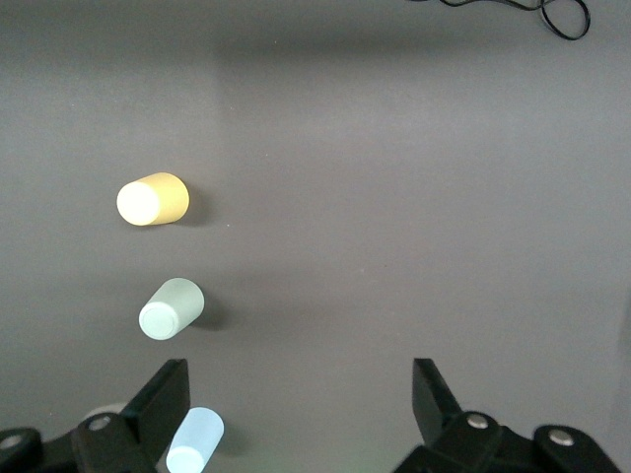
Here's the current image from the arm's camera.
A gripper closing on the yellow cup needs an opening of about 3 inches.
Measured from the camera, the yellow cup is 19 inches away.
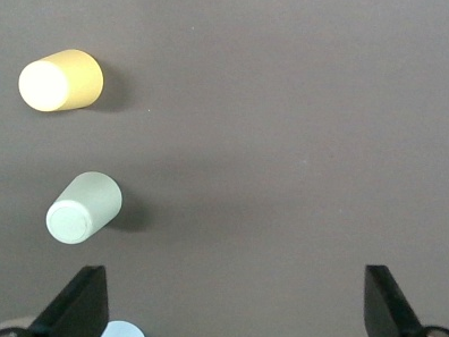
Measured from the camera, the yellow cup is 19 inches away.
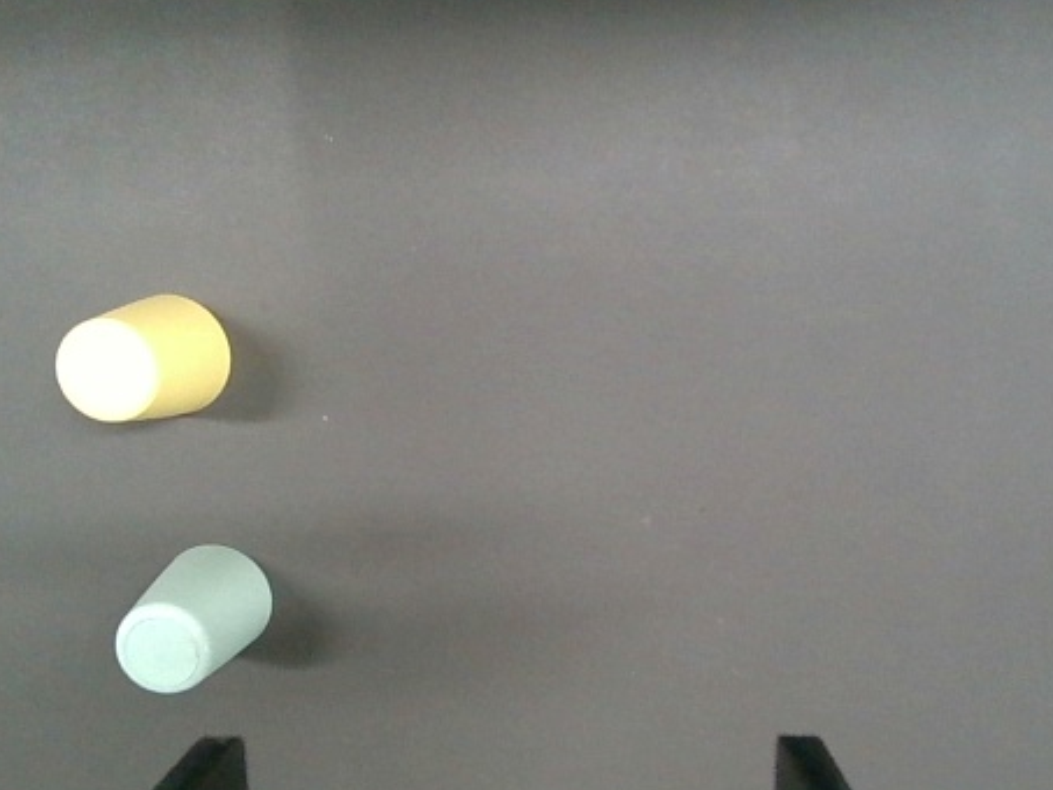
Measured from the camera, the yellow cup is 19 inches away.
